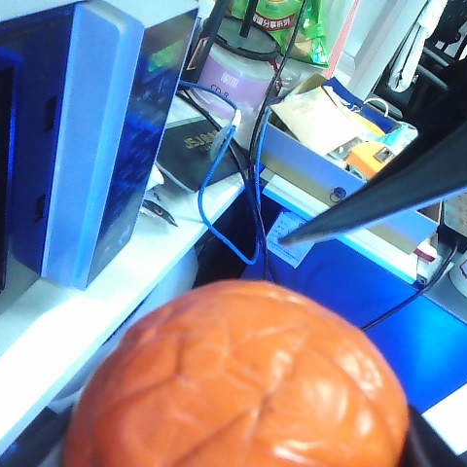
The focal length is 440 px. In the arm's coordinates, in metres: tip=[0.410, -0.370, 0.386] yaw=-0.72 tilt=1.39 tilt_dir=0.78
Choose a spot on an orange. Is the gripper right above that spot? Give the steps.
Orange: at (248, 380)
Where the gripper would land: (241, 411)
Gap right in the picture ≈ -0.005 m
Gap up in the picture ≈ -0.005 m, ignoring height (the point only appears above the landing spot because of the viewpoint)
Picture right, in the arm's axes = (cos(yaw), sin(yaw)) = (cos(-0.72), sin(-0.72)) = (0.752, -0.659)
Picture up, in the arm's axes = (-sin(yaw), cos(yaw)) = (0.659, 0.752)
Move = gap right × picture right + gap up × picture up = -0.005 × (0.752, -0.659) + (-0.005) × (0.659, 0.752) = (-0.007, 0.000) m
New position = tip + move = (0.410, -0.370) + (-0.007, 0.000) = (0.403, -0.370) m
Distance to move = √((-0.007)² + 0.000²) = 0.007 m
Lined up (within 0.02 m)? 0.007 < 0.02, so yes
